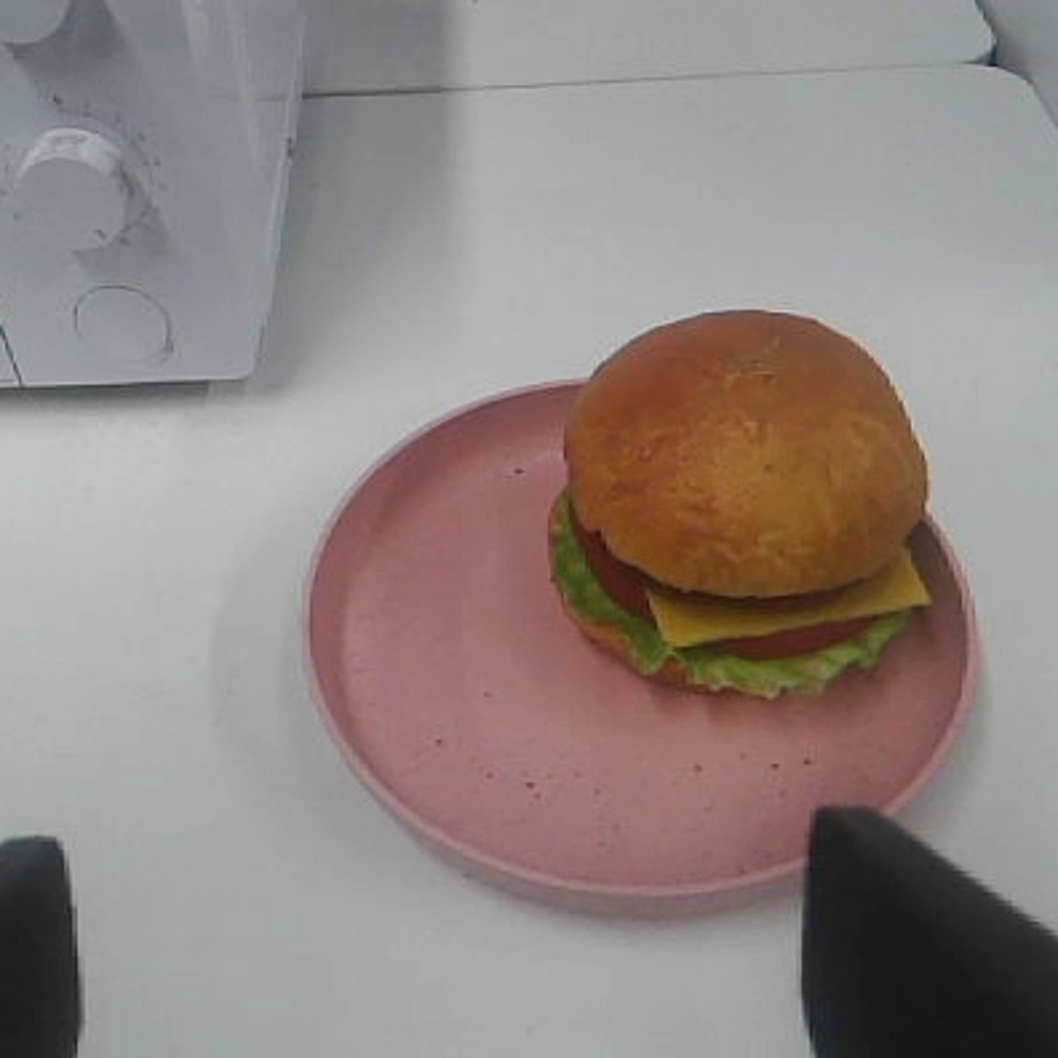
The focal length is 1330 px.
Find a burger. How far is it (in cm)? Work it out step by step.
Location: (736, 508)
Opposite edges: (733, 311), (741, 690)
Apparent span = √((741 - 733)² + (690 - 311)²) = 379 px
True span ≈ 11.4 cm
Distance from the camera = focal length · true span / apparent span = 1330 · 11.4 / 379 = 40.0 cm
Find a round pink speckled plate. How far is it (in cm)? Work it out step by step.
Location: (599, 789)
Opposite edges: (321, 548), (920, 784)
Apparent span = √((920 - 321)² + (784 - 548)²) = 644 px
True span ≈ 20.4 cm
Distance from the camera = focal length · true span / apparent span = 1330 · 20.4 / 644 = 42.1 cm
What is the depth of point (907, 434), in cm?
38.5
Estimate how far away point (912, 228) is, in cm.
60.5
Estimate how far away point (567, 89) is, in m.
0.698
